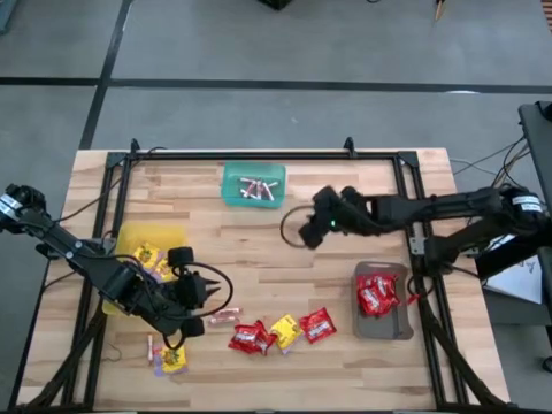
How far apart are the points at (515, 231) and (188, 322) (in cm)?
65.8
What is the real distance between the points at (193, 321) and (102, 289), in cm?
20.0
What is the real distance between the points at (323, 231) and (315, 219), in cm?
3.6
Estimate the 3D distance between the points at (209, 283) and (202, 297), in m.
0.099
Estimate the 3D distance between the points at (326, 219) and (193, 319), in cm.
34.3
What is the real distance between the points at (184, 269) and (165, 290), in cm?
7.5
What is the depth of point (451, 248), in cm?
85.2
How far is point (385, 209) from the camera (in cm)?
73.2
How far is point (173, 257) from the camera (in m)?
0.803
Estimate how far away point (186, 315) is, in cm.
77.6
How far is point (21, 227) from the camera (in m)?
0.638
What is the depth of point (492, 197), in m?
0.661
